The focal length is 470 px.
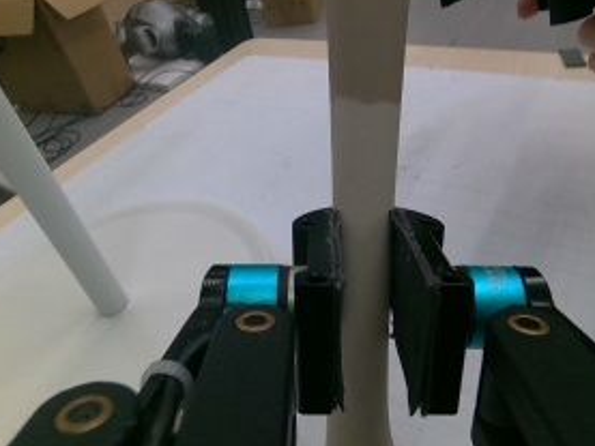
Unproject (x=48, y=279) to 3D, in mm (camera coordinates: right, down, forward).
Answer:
(-173, 40, 330)

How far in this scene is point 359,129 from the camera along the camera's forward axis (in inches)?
3.37

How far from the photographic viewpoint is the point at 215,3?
4.341 ft

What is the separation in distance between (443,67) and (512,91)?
0.298 ft

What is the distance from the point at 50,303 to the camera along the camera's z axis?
0.31 meters

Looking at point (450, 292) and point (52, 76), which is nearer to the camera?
point (450, 292)

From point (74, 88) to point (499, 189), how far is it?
214.2 centimetres

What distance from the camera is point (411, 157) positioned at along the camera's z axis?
38.4 cm

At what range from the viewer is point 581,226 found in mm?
295

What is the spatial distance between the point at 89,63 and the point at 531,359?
2307mm

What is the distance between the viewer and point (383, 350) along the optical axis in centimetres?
9.7

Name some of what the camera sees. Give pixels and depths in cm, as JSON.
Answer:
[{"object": "beige kitchen spatula", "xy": [368, 131], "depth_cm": 8.5}]

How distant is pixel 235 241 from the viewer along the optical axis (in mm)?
327

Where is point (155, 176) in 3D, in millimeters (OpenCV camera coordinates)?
(-128, -42, 429)

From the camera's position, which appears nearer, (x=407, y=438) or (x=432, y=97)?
(x=407, y=438)

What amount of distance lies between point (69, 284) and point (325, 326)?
0.30 meters

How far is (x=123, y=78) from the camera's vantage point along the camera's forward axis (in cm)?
222.4
